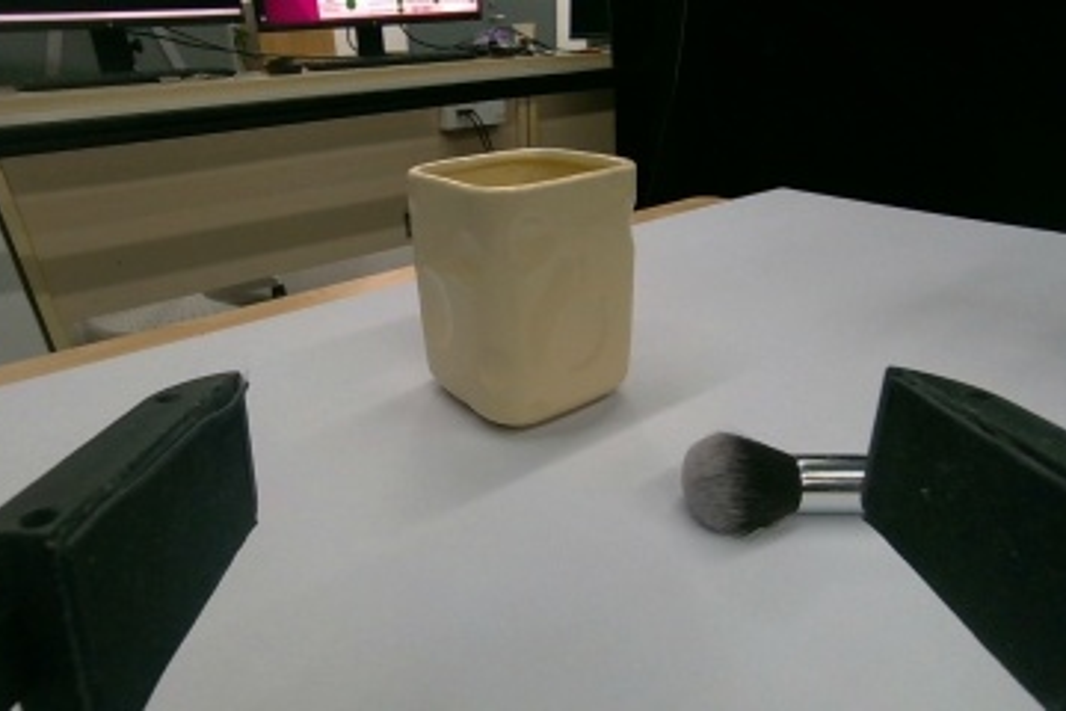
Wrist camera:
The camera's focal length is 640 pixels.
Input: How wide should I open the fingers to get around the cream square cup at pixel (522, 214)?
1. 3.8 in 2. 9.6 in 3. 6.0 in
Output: 1.
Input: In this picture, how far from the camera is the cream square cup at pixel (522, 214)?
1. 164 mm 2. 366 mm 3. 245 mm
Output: 3.
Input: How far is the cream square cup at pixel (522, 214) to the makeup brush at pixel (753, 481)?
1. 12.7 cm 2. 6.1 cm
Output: 1.
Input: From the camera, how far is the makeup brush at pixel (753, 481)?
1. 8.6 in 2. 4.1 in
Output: 1.
